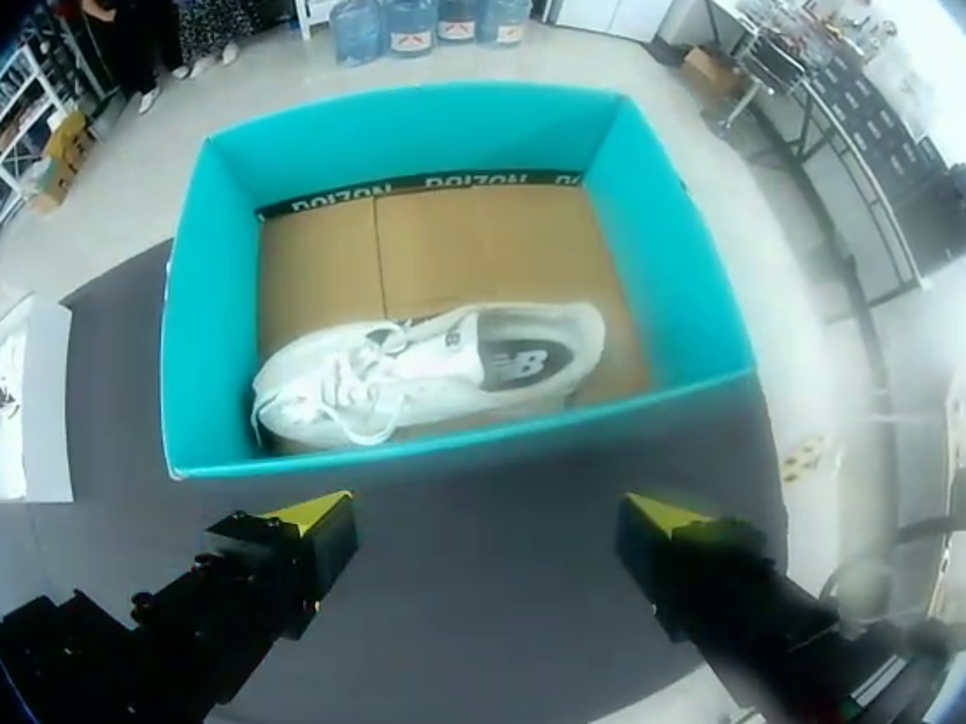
Width-wise, the white shoe comes in at 7.1 cm.
The teal shoebox is at a depth of 22.2 cm.
The camera sees the white shoe at a depth of 24.0 cm.
